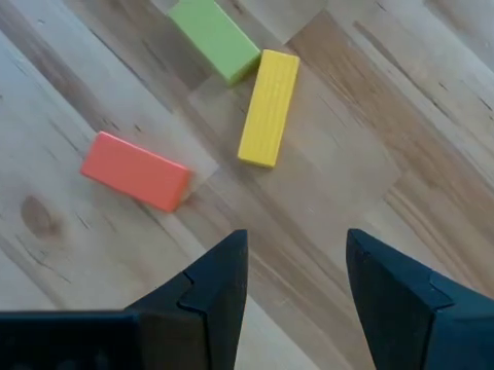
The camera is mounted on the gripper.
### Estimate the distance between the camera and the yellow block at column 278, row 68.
~214 mm.

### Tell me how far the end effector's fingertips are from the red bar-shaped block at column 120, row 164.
~144 mm.

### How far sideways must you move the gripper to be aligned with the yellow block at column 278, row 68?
5 mm left.

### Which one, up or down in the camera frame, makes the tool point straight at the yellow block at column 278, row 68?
Up.

